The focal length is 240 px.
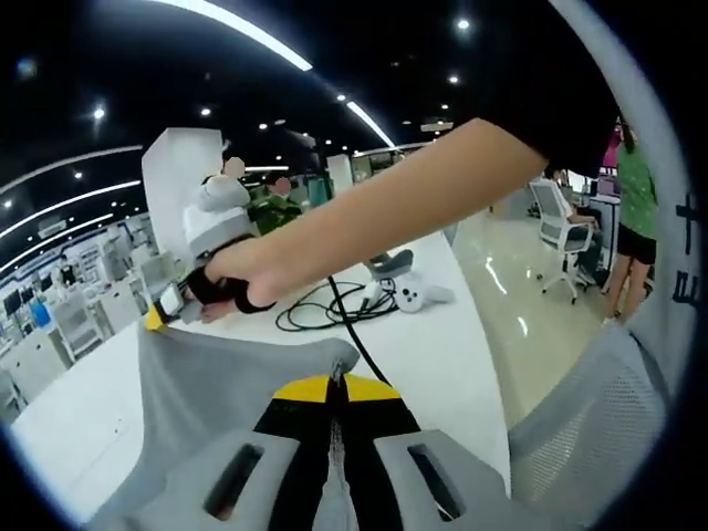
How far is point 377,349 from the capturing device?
403 mm

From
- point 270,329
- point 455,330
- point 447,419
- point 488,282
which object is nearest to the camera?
point 447,419

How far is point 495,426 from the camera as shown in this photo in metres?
0.20

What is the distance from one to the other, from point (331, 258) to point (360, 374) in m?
0.25

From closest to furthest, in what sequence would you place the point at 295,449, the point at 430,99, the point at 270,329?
the point at 295,449, the point at 270,329, the point at 430,99

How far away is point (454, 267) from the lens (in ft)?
2.23

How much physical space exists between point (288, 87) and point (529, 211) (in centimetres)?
585.1

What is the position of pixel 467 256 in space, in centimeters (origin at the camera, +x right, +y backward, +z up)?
(176.5, -308.3, 18.6)

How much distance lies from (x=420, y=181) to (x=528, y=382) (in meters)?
1.59

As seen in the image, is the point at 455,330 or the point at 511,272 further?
the point at 511,272

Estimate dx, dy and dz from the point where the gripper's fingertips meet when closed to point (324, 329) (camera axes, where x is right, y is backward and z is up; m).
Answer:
(-0.044, -0.374, -0.080)

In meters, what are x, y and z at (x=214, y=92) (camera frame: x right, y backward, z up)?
(-1.816, -2.150, 2.432)

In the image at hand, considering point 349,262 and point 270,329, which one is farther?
point 270,329

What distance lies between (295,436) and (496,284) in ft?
8.82

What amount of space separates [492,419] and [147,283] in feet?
9.19

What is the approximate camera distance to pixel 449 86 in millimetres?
3279

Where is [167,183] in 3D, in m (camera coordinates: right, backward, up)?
(-2.449, -2.372, 1.178)

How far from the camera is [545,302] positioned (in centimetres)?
159.3

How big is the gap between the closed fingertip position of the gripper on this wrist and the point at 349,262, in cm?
7.6

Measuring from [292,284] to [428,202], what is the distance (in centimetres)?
11.9

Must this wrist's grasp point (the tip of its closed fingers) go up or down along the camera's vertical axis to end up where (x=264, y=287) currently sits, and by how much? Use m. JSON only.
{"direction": "up", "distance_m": 0.036}

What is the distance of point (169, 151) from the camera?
2.20 metres

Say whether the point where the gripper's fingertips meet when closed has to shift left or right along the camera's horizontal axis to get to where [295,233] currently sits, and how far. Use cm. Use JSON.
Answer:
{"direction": "left", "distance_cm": 3.4}

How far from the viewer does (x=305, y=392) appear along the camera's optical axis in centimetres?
9.0

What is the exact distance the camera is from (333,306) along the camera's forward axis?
0.58m

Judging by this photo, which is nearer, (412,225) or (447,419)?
(412,225)

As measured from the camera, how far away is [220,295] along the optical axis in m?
0.21
